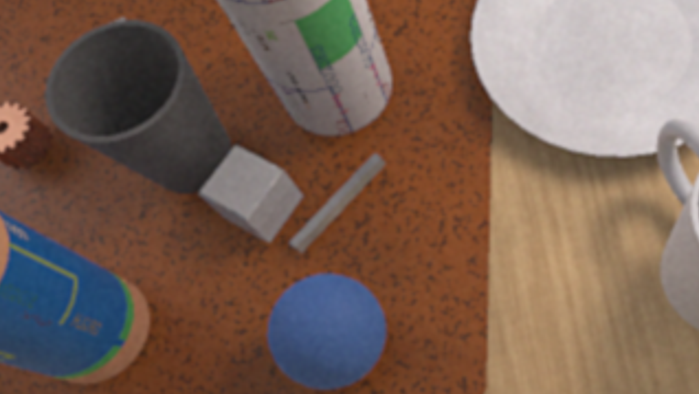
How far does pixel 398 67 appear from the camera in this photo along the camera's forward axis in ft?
1.420

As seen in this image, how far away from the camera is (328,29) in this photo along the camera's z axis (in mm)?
344

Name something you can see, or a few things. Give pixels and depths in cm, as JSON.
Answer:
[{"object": "can", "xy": [297, 3], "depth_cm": 32.4}, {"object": "block", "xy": [251, 192], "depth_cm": 38.0}, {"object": "cup", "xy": [126, 93], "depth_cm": 42.0}, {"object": "ball", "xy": [326, 331], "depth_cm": 31.2}]

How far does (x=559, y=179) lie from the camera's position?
0.375m

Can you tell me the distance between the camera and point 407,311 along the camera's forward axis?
0.363 metres

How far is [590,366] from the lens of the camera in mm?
326

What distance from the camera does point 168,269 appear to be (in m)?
0.412

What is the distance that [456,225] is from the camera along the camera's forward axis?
0.377 metres

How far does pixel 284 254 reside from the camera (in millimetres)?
397

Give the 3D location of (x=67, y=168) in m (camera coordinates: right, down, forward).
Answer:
(-0.166, -0.014, 0.461)
